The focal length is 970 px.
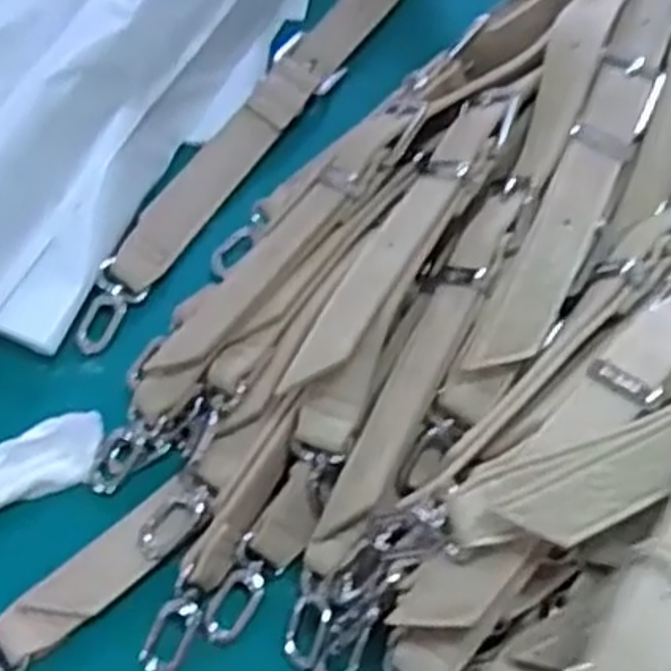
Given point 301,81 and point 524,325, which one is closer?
point 524,325

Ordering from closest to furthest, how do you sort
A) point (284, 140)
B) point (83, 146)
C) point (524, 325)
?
point (524, 325)
point (83, 146)
point (284, 140)

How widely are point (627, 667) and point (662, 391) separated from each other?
0.092 m

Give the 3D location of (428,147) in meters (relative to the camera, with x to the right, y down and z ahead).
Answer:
(0.040, -0.082, 0.421)

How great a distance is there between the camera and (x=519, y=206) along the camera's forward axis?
39.0cm

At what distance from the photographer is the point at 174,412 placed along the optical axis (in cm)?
41.2

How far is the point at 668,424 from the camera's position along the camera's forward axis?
330 millimetres

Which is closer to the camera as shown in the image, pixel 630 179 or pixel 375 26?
pixel 630 179

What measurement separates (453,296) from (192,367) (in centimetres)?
11.4

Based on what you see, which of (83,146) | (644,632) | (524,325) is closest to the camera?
(644,632)

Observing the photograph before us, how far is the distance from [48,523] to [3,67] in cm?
20.6

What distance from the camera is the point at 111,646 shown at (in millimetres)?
387

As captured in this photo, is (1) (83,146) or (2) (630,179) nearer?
(2) (630,179)

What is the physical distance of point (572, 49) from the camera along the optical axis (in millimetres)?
411

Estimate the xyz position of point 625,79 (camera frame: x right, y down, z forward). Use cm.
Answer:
(12.6, -11.1, 41.8)

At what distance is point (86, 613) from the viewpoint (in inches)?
15.23

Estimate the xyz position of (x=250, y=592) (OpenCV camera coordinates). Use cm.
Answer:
(-3.5, 10.5, 39.9)

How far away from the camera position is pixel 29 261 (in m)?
0.444

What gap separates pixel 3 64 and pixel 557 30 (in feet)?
0.816

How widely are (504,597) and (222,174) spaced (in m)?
0.257

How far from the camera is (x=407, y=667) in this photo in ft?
1.157

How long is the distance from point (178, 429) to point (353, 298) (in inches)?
4.06

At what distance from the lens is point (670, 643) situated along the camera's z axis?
11.59 inches
